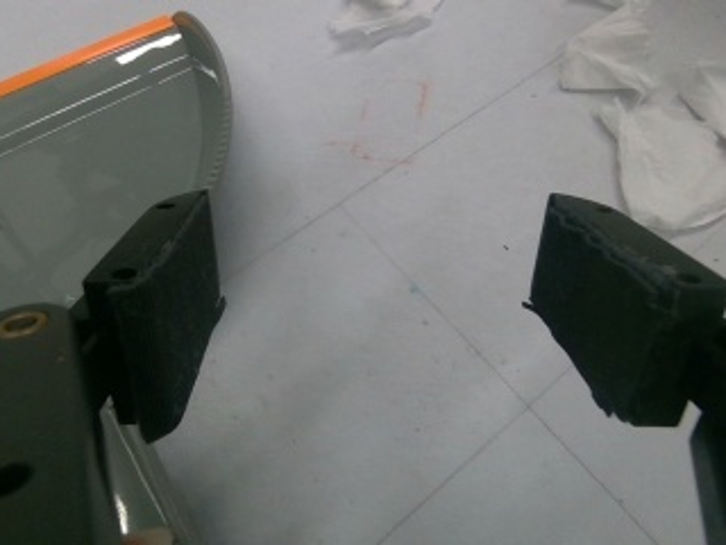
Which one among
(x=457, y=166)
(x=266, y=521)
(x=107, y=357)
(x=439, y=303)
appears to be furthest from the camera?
(x=457, y=166)

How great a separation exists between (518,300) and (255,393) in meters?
0.090

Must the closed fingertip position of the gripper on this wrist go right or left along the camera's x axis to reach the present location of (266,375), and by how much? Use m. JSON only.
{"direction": "left", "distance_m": 0.031}

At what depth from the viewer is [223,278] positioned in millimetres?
168

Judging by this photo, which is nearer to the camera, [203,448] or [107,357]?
[107,357]

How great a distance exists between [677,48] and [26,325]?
0.252 metres

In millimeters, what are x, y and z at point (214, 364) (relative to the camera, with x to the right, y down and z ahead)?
(-47, 29, 154)

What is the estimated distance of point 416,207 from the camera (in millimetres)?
181

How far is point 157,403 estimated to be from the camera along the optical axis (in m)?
0.080

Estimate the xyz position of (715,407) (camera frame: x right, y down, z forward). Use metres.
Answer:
(0.050, 0.019, 0.072)

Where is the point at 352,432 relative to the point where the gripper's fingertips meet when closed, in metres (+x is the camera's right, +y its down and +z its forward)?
(-0.004, 0.052, 0.038)

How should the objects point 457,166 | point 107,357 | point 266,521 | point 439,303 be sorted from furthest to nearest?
point 457,166, point 439,303, point 266,521, point 107,357

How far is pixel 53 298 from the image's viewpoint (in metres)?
0.163

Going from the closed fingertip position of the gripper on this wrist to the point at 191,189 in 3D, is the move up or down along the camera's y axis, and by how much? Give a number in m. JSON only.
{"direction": "up", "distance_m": 0.026}

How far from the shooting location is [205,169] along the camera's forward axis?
0.177 m

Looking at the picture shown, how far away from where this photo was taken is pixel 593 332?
0.301 ft

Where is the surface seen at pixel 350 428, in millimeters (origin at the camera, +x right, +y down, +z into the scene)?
(-4, 46, 146)

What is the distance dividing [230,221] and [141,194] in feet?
0.119

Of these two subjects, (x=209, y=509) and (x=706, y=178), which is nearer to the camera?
(x=209, y=509)

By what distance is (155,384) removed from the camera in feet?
0.259

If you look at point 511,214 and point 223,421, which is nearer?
point 223,421

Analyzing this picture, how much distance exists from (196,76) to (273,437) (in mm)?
151

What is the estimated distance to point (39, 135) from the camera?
19.3cm

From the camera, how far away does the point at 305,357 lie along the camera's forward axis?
15.6cm

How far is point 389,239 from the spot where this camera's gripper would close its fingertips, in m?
0.068

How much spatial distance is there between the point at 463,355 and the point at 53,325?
0.116 metres
